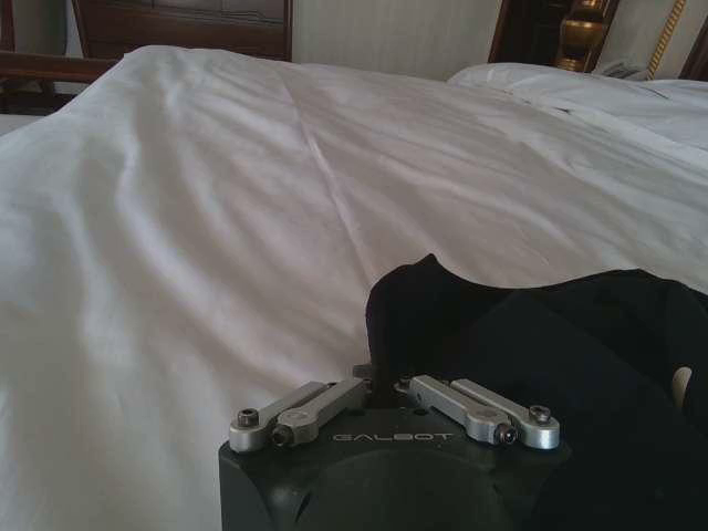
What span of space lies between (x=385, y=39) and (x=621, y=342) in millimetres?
3331

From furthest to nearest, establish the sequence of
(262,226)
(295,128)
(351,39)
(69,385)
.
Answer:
1. (351,39)
2. (295,128)
3. (262,226)
4. (69,385)

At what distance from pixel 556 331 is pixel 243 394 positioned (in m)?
0.160

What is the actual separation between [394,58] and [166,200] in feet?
10.514

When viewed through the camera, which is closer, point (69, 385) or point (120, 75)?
point (69, 385)

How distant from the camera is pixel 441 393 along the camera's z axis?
5.73 inches

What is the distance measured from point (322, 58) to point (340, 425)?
10.934ft

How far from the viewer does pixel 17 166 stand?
0.413 m

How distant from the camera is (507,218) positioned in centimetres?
45.1

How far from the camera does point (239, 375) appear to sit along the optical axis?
219mm

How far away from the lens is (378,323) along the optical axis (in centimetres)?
20.3

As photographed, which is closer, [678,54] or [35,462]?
[35,462]

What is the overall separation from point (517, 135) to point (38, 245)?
0.720 meters

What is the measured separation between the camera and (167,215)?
14.30 inches

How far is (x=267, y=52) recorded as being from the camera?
2.568 meters

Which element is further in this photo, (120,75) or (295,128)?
(120,75)

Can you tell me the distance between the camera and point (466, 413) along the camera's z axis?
0.418 feet

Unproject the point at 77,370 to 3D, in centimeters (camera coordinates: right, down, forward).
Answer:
(-13.4, 4.8, 20.9)

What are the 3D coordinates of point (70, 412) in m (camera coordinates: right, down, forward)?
(-0.123, 0.061, 0.186)

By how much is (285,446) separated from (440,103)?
96.5 cm

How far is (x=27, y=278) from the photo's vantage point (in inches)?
10.45

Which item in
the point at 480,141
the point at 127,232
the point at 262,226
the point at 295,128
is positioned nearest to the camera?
the point at 127,232

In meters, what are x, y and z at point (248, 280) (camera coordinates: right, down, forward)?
(-0.073, 0.006, 0.296)
